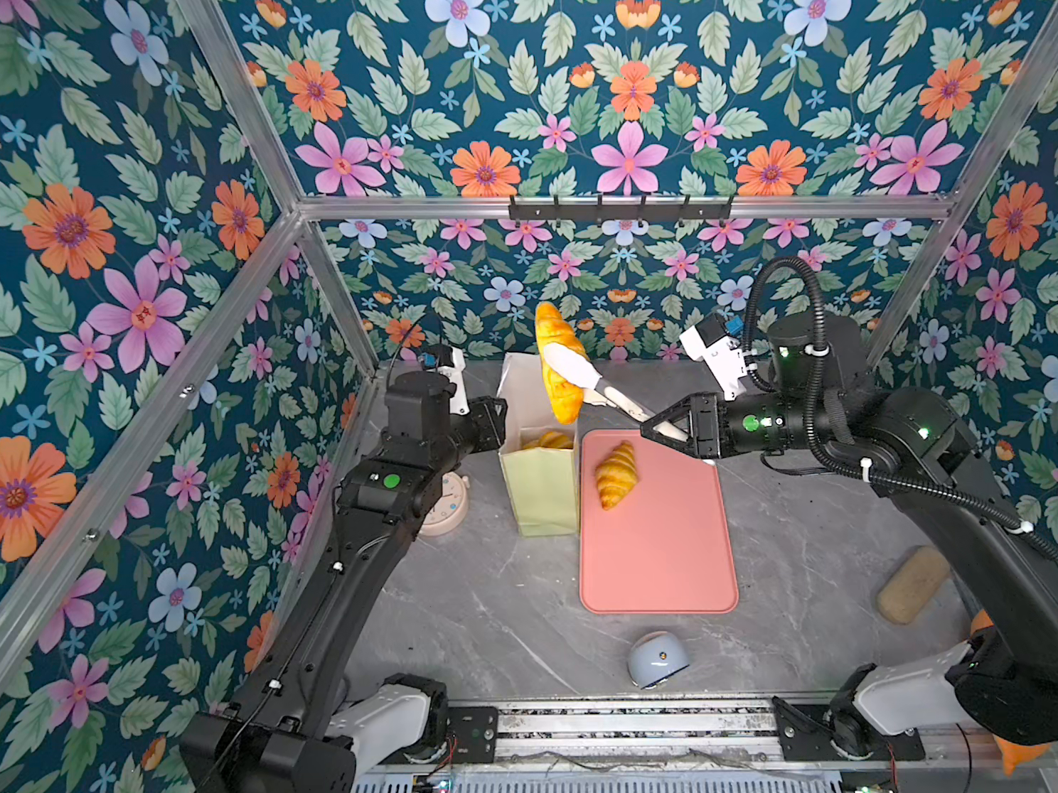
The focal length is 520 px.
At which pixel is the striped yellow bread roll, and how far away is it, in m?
(551, 439), 0.949 m
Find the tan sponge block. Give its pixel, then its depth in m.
(898, 599), 0.864 m
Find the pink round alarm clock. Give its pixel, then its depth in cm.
(446, 516), 95.1 cm
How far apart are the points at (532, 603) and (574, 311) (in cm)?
62.0
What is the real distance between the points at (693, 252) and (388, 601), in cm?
86.3
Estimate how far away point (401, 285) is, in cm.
110.1
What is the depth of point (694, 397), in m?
0.519
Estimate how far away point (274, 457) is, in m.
0.937
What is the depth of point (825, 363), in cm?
42.4
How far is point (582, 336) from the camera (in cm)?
121.2
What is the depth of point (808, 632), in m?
0.856
